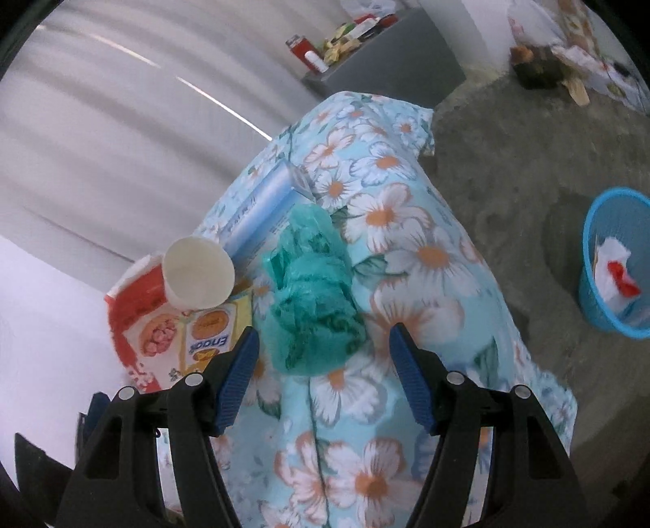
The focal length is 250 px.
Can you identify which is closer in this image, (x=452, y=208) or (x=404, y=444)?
(x=404, y=444)

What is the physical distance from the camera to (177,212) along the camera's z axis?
114.7 cm

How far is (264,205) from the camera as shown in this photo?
239 mm

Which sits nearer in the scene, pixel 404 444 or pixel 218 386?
pixel 218 386

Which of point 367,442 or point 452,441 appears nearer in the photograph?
point 452,441

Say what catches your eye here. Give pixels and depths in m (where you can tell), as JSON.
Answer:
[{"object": "crumpled green bag", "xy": [313, 301], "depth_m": 0.148}, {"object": "tabletop", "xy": [406, 228], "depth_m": 0.163}, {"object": "blue basket", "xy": [609, 260]}]

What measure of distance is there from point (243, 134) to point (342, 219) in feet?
3.251

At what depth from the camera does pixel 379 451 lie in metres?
0.113

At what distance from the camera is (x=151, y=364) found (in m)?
0.247

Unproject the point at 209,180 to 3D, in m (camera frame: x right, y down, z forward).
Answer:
(-0.560, -0.434, 1.094)

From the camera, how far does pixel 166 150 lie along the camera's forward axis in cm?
90.7

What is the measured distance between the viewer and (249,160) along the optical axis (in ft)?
3.456

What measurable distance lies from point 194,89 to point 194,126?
17.5cm

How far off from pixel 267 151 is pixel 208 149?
31.49 inches

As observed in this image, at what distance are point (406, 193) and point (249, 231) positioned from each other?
158 mm

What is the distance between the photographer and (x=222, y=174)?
109.3cm

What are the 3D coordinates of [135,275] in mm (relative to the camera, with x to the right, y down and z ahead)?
(-220, 9, 234)

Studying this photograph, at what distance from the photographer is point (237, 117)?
88.5cm
